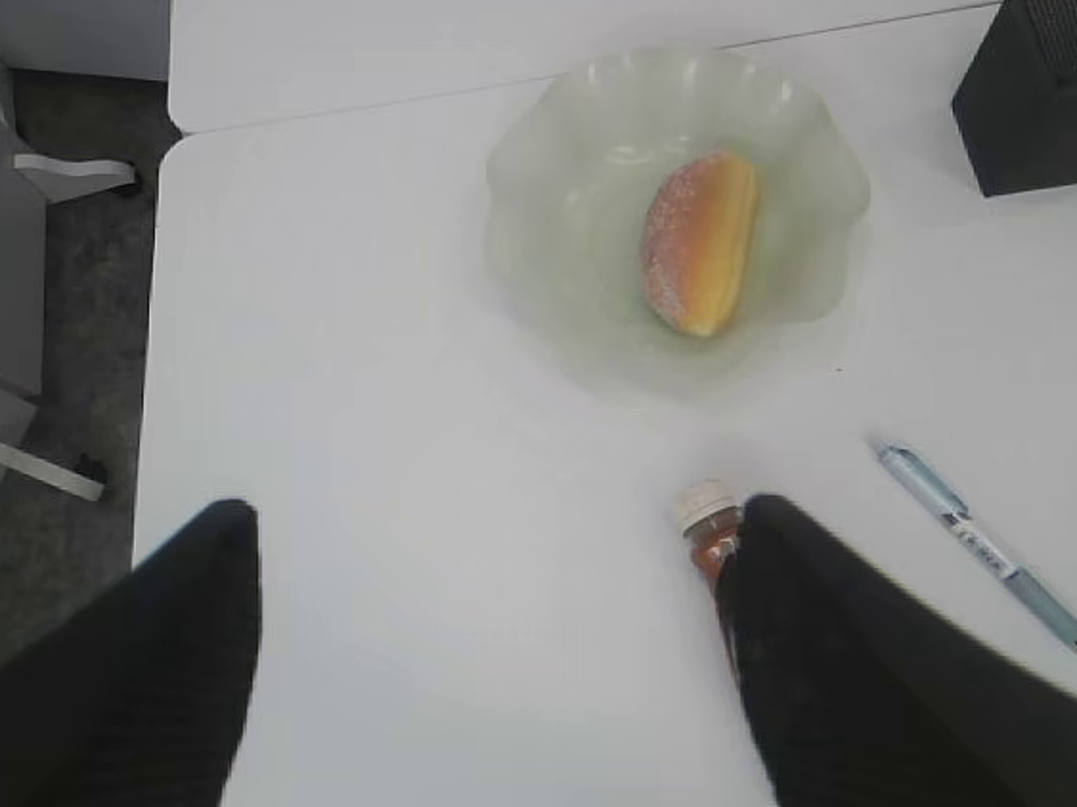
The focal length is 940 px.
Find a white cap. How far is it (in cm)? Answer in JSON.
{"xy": [712, 496], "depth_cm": 49.2}
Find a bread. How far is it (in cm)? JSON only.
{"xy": [703, 209], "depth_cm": 53.2}
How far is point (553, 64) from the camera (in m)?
0.665
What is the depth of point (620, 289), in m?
0.587
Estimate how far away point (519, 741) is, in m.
0.490
